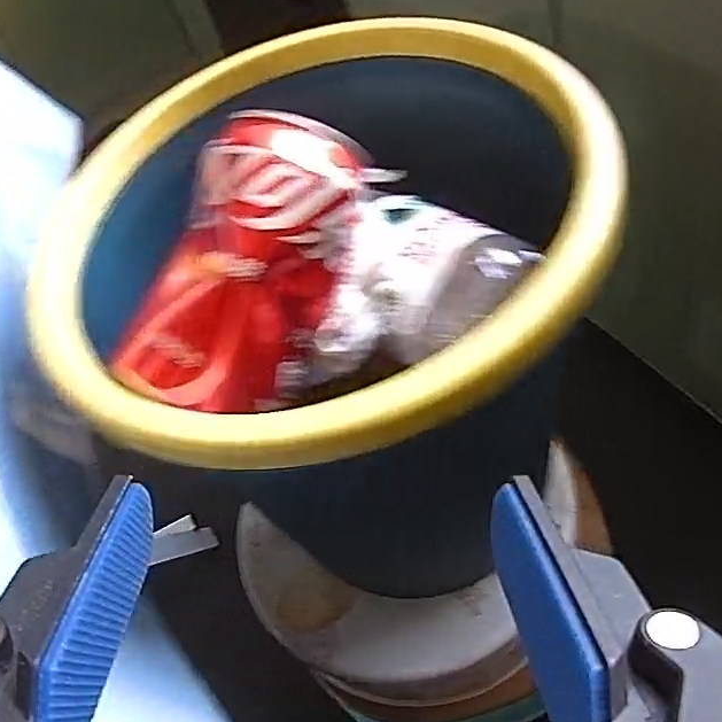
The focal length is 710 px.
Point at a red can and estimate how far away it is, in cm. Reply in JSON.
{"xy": [222, 335], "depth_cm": 23.3}
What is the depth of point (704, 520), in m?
0.706
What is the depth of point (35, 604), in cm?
8.0
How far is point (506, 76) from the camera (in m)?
0.284
